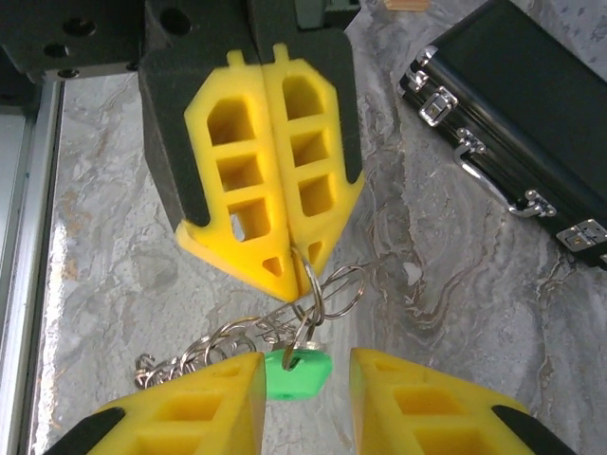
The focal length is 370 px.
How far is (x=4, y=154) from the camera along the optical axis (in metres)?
0.28

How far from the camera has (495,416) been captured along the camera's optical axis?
0.06 metres

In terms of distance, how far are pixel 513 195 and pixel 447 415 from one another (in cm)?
38.9

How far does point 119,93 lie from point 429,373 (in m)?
0.35

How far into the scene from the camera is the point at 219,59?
0.08 m

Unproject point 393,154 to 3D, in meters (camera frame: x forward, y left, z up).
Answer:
(0.390, -0.093, 0.078)

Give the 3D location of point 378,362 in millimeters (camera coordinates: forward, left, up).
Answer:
(82, -16, -30)

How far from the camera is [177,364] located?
0.841 feet

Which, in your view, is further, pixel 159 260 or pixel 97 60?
pixel 159 260

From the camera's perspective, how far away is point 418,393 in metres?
0.07

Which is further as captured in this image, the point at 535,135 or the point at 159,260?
the point at 535,135

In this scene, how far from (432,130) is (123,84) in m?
0.32

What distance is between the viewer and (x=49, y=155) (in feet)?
0.96

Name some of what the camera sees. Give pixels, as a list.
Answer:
- thin silver keyring [318, 299]

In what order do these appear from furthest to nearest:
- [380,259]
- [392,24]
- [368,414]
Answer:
[392,24], [380,259], [368,414]

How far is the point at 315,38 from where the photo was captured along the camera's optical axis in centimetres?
9.2

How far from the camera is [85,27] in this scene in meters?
0.08
